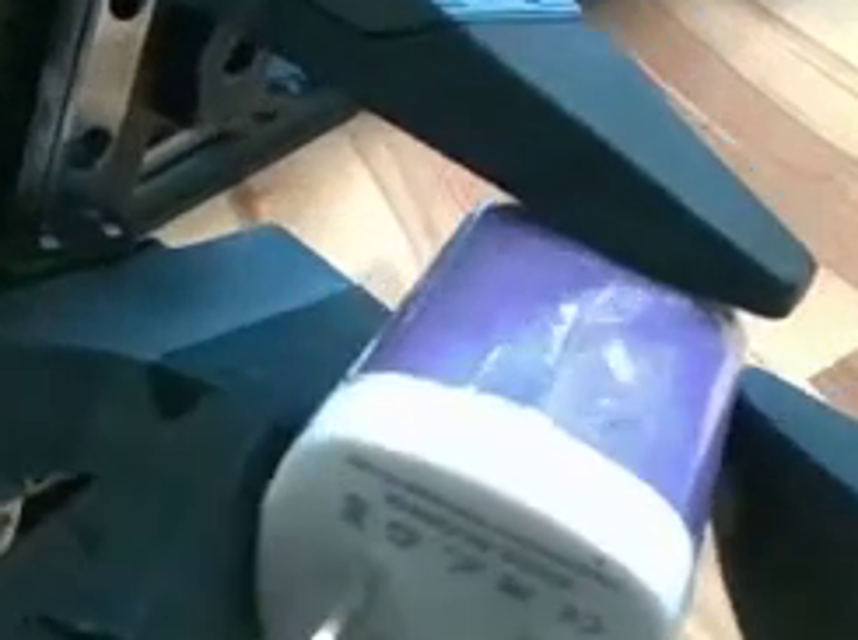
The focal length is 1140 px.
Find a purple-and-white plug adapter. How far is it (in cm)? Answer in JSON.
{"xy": [513, 501], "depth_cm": 7.5}
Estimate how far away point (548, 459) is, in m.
0.077
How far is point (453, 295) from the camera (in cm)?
9.2
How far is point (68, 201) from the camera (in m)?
0.135
